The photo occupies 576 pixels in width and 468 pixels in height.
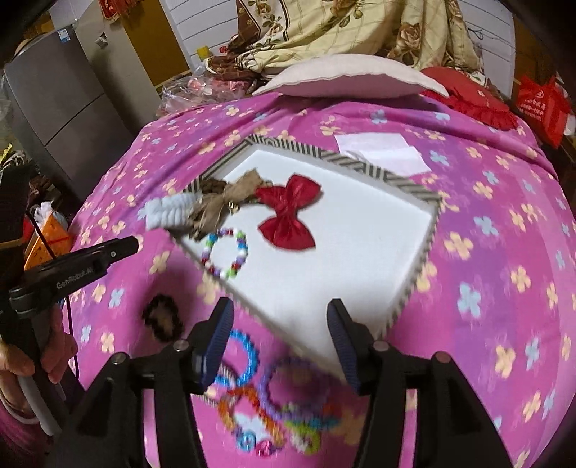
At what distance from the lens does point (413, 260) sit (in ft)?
0.686

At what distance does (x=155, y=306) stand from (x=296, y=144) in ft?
1.022

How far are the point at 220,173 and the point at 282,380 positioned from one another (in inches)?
12.83

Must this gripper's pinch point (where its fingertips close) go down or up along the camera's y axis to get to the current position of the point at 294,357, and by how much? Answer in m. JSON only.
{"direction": "down", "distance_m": 0.070}

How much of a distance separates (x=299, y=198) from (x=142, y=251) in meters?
0.275

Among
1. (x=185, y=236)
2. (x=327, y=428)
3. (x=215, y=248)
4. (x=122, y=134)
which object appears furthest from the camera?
(x=122, y=134)

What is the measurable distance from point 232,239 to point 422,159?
1.062 feet

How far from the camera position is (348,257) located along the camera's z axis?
233 mm

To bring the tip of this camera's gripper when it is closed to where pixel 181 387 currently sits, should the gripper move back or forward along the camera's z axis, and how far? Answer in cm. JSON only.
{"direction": "back", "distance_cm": 7.4}

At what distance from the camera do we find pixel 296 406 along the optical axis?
16.5cm

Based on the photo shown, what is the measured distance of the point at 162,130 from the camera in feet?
2.094

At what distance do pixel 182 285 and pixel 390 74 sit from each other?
53.5 centimetres

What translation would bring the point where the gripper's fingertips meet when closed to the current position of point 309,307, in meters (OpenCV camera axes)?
(0.031, 0.026, 0.086)

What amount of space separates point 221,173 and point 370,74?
0.362 metres

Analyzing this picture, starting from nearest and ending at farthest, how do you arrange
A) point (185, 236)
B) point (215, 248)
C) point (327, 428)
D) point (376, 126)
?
point (327, 428), point (215, 248), point (185, 236), point (376, 126)

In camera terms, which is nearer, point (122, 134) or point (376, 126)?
point (376, 126)

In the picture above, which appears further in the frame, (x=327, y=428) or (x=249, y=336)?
(x=249, y=336)

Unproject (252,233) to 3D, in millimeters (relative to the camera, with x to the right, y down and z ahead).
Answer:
(-33, -17, 284)

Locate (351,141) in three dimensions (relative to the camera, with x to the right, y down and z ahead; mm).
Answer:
(131, -187, 344)

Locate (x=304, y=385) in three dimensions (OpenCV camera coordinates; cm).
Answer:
(2.4, 13.0, 17.6)

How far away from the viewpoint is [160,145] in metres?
0.568

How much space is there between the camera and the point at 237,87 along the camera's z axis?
27.08 inches

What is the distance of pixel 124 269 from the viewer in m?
0.316

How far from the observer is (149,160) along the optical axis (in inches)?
21.08

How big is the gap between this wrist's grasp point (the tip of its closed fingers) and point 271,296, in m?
0.105

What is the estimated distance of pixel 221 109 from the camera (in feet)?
2.003

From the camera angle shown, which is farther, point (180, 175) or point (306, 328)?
point (180, 175)
